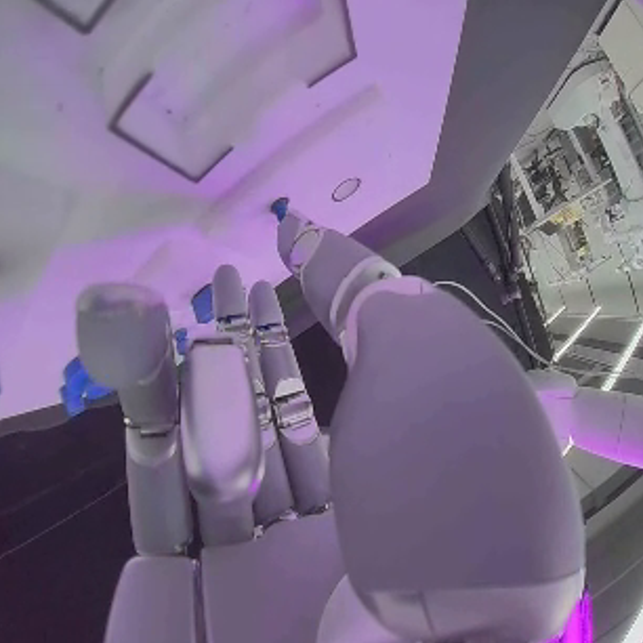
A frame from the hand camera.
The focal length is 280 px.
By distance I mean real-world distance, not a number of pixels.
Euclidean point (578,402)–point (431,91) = 45.9 cm
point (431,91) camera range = 14.1 cm
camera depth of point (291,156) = 13.7 cm
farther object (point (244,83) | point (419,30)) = point (419,30)
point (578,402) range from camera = 33.6 cm
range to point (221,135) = 8.5 cm
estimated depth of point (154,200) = 11.2 cm
